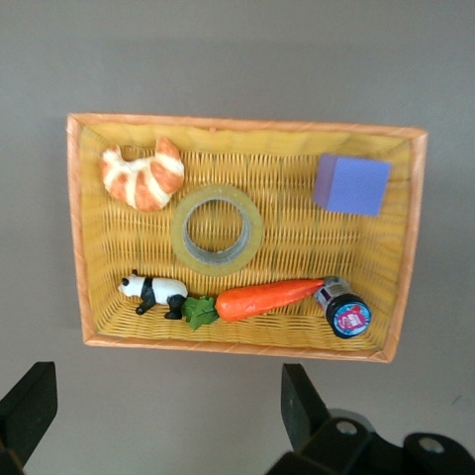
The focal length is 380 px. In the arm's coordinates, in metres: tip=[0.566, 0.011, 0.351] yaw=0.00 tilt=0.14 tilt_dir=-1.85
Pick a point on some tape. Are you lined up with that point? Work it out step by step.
Tape: at (222, 262)
Going straight down, the gripper lands at: (194, 231)
Error right in the picture ≈ 0.034 m
Error up in the picture ≈ -0.031 m
Picture right, in the arm's axes = (cos(yaw), sin(yaw)) = (cos(0.00), sin(0.00)) = (1.000, 0.000)
Picture up, in the arm's axes = (-sin(yaw), cos(yaw)) = (0.000, 1.000)
Move = error right × picture right + error up × picture up = 0.034 × (1.000, 0.000) + (-0.031) × (0.000, 1.000) = (0.034, -0.031) m
Target = tip + move = (0.566, 0.011) + (0.034, -0.031) = (0.600, -0.020) m
Distance to move = √(0.034² + (-0.031)²) = 0.046 m
Lined up (within 0.02 m)? 0.046 ≥ 0.02, so no
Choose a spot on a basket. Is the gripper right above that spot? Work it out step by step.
Basket: at (267, 158)
Going straight down, the gripper lands at: (194, 231)
Error right in the picture ≈ 0.094 m
Error up in the picture ≈ 0.091 m
Picture right, in the arm's axes = (cos(yaw), sin(yaw)) = (cos(0.00), sin(0.00)) = (1.000, 0.000)
Picture up, in the arm's axes = (-sin(yaw), cos(yaw)) = (0.000, 1.000)
Move = error right × picture right + error up × picture up = 0.094 × (1.000, 0.000) + 0.091 × (0.000, 1.000) = (0.094, 0.091) m
Target = tip + move = (0.566, 0.011) + (0.094, 0.091) = (0.660, 0.102) m
Distance to move = √(0.094² + 0.091²) = 0.131 m
Lined up (within 0.02 m)? 0.131 ≥ 0.02, so no
